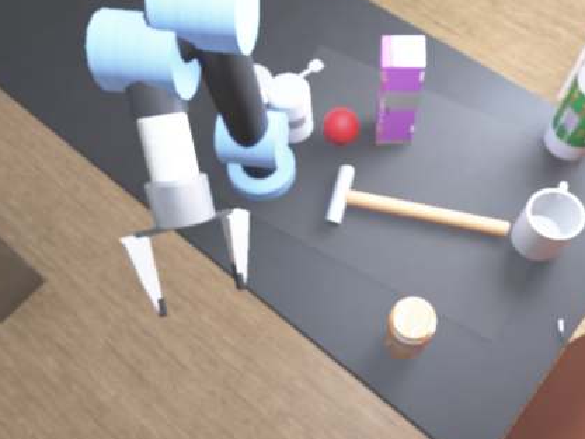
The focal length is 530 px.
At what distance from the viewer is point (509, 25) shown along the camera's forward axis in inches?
89.32

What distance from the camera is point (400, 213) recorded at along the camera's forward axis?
0.908m

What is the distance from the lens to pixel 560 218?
86.1cm

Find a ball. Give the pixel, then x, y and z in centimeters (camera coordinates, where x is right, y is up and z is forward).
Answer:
[340,126], at (8.5, 16.2, 94.5)

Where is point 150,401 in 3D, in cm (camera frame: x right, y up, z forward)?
(-46.5, -60.1, 171.0)

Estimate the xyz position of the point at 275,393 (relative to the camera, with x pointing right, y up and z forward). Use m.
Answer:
(-0.056, -0.570, 1.680)

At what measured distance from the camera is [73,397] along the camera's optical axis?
1.742 m

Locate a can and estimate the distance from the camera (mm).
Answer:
[291, 103], 917 mm

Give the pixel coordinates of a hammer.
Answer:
(403, 209)

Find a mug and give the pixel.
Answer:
(550, 219)

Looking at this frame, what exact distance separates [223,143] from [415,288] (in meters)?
0.392

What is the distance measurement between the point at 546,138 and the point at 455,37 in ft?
4.826

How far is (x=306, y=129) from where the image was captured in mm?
991

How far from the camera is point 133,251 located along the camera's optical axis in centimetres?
66.0

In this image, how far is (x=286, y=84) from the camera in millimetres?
935

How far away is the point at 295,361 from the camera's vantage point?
1721 mm

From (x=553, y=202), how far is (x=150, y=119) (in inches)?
24.98

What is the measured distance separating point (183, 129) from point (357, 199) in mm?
364
